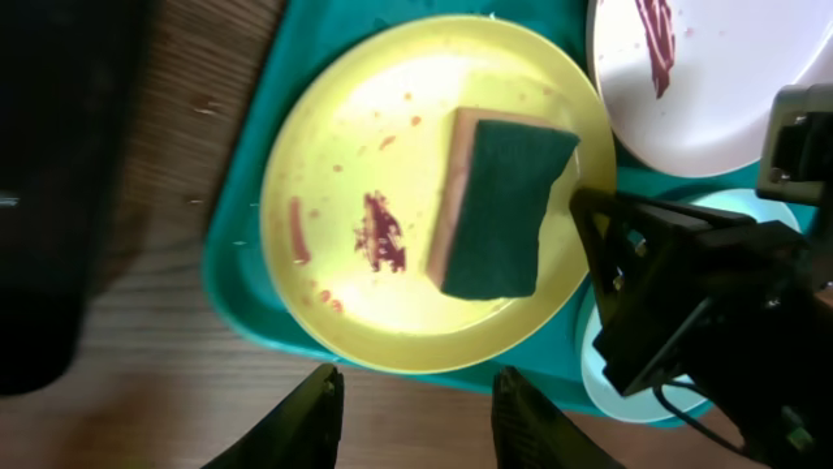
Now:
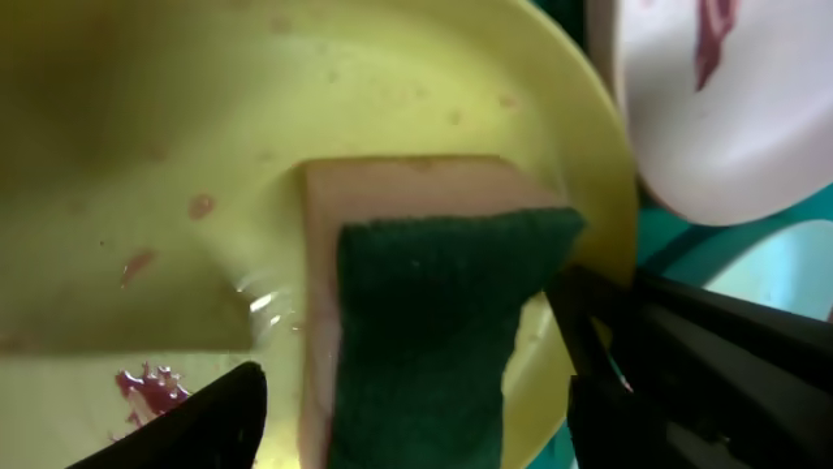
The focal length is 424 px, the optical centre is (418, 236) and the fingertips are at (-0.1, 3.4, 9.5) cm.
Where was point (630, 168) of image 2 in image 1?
[608, 126]
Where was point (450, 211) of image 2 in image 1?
[521, 122]
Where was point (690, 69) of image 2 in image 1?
[651, 85]
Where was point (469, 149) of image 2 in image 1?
[530, 113]
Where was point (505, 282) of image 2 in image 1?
[539, 157]
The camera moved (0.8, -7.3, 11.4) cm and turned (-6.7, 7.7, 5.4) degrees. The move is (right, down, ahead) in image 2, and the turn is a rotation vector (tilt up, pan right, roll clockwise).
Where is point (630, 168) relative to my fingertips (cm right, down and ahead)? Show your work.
In image 1: (608, 126)
Lens distortion: small
Corrected for the turn = (608, 126) rotated by (6.7, -7.7, -5.4) degrees = (536, 63)
Disparity in y = 63 - 168 = -105 px
Pixels from centre = 63 - 236 = -173 px
Depth = (focal length * move down - pixels from centre * move ahead) / disparity = (424 * (-7.3) - (-173) * 11.4) / (-105) = (-3095.2 - (-1972.2)) / (-105) = -1123 / (-105) = 10.7 cm
Right of the camera = (x - centre x) * depth / focal length = (630 - 418) * 10.7 / 424 = 5.3 cm
Down from the camera = (y - centre y) * depth / focal length = (168 - 236) * 10.7 / 424 = -1.7 cm
Offset = (right, down, depth) - fingertips = (5.3, -1.7, 10.7) - (-0.1, 3.4, 9.5) = (5.4, -5.1, 1.2) cm
Between the fingers? no
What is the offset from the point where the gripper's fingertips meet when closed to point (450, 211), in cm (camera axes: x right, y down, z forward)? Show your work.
In image 1: (521, 122)
Lens distortion: small
Corrected for the turn = (521, 122) rotated by (6.7, -7.7, -5.4) degrees = (452, 63)
Disparity in y = 63 - 211 = -148 px
Pixels from centre = 63 - 236 = -173 px
Depth = (focal length * move down - pixels from centre * move ahead) / disparity = (424 * (-7.3) - (-173) * 11.4) / (-148) = (-3095.2 - (-1972.2)) / (-148) = -1123 / (-148) = 7.6 cm
Right of the camera = (x - centre x) * depth / focal length = (450 - 418) * 7.6 / 424 = 0.6 cm
Down from the camera = (y - centre y) * depth / focal length = (211 - 236) * 7.6 / 424 = -0.4 cm
Offset = (right, down, depth) - fingertips = (0.6, -0.4, 7.6) - (-0.1, 3.4, 9.5) = (0.7, -3.8, -1.9) cm
Between the fingers? no
